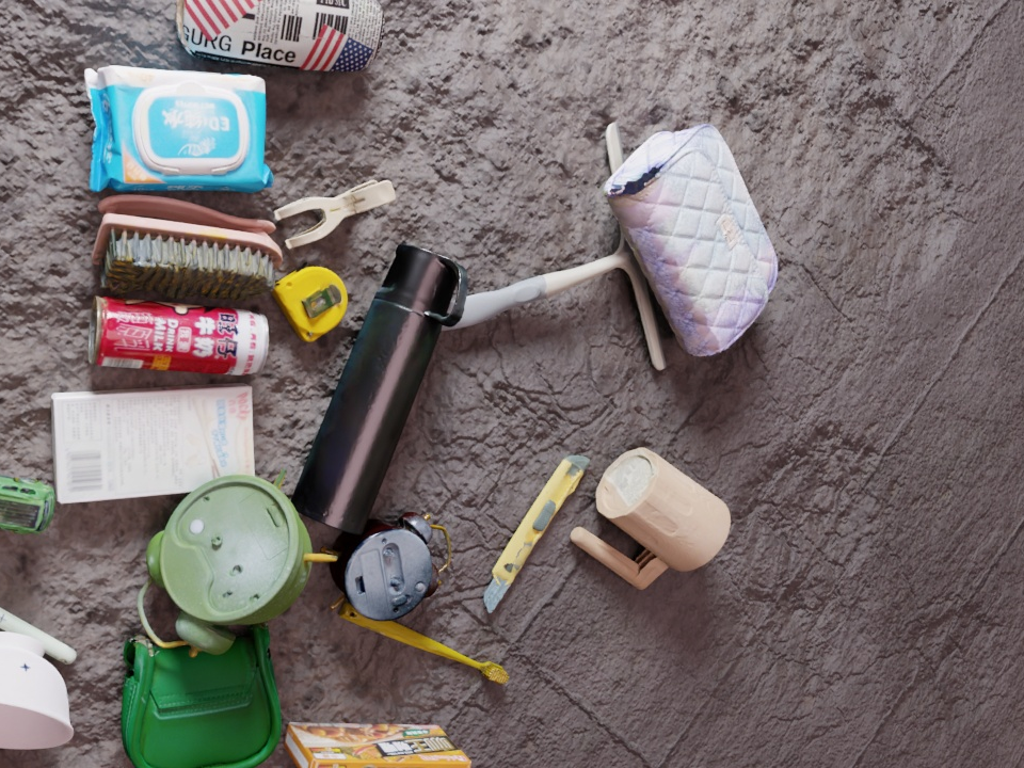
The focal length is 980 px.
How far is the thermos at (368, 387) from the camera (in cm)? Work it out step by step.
Opposite edges: (440, 255), (319, 522)
Actual size across the view ≈ 24.6 cm
Size in pixels = √((440 − 319)² + (522 − 255)²) = 293 px
Distance from the camera = focal length × actual size ÷ size in pixels = 980 × 24.6 ÷ 293 = 82.3 cm
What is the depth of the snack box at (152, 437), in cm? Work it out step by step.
Opposite edges: (53, 448), (253, 440)
Actual size across the view ≈ 16.1 cm
Size in pixels = √((253 − 53)² + (448 − 440)²) = 200 px
Distance from the camera = focal length × actual size ÷ size in pixels = 980 × 16.1 ÷ 200 = 78.9 cm
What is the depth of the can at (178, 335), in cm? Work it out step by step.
Opposite edges: (91, 330), (268, 346)
Actual size across the view ≈ 14.0 cm
Size in pixels = √((268 − 91)² + (346 − 330)²) = 178 px
Distance from the camera = focal length × actual size ÷ size in pixels = 980 × 14.0 ÷ 178 = 77.1 cm
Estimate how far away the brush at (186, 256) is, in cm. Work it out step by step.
Opposite edges: (95, 241), (282, 262)
Actual size across the view ≈ 14.7 cm
Size in pixels = √((282 − 95)² + (262 − 241)²) = 188 px
Distance from the camera = focal length × actual size ÷ size in pixels = 980 × 14.7 ÷ 188 = 76.6 cm
